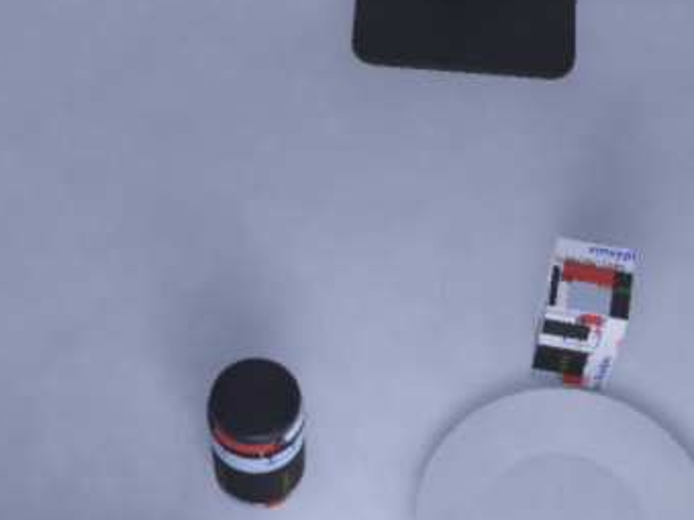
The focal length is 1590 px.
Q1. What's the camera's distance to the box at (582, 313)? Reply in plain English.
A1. The distance from the camera to the box at (582, 313) is 128 centimeters.

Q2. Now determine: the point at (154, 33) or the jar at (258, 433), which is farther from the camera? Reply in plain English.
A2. In this photo, of the point at (154, 33) and the jar at (258, 433), the more distant one is the point at (154, 33).

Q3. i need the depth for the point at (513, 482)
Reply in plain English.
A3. The range from the camera to the point at (513, 482) is 133 centimeters.

